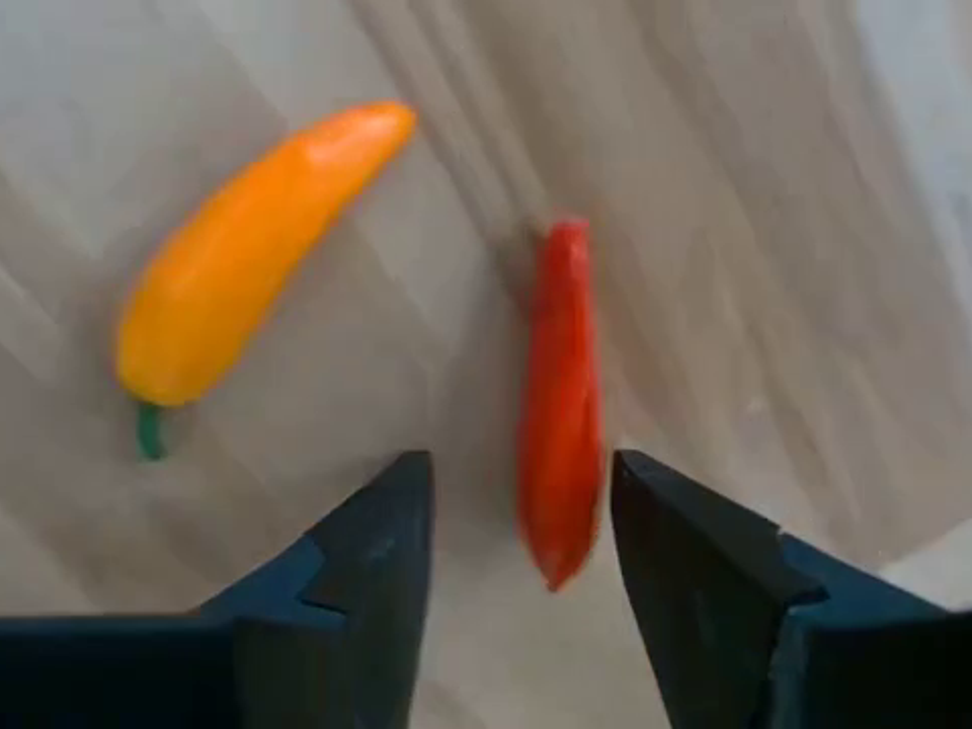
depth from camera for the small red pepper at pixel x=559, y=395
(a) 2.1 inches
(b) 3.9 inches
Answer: b
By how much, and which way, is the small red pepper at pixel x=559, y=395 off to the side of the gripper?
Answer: 0.1 inches to the right
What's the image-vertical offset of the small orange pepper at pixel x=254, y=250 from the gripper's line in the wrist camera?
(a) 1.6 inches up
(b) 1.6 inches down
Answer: a
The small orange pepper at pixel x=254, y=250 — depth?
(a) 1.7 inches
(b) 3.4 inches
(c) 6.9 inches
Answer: b
